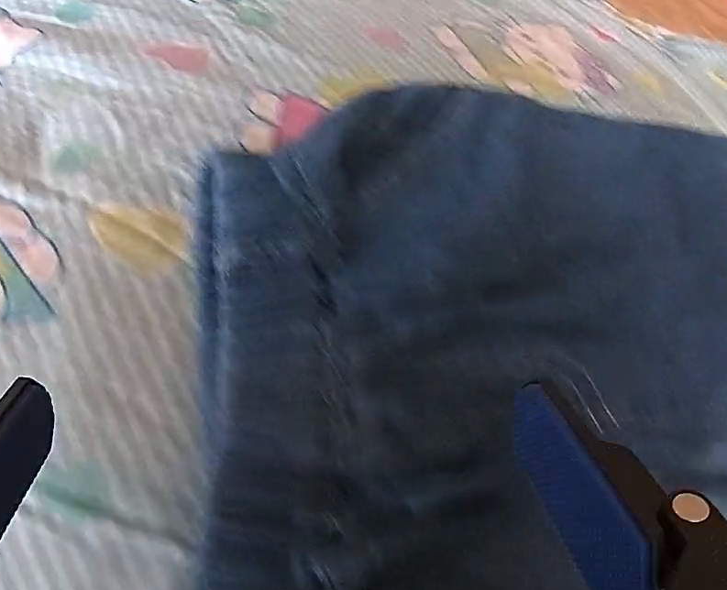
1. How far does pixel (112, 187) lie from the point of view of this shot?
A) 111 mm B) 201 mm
B
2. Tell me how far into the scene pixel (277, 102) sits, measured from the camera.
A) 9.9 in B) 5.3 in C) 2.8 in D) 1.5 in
A
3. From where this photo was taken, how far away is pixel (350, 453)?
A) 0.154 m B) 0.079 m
A
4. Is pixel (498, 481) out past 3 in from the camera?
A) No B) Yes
B
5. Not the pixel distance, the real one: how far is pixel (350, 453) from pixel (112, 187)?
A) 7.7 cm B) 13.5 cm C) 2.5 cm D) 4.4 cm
B
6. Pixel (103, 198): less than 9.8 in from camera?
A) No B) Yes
B
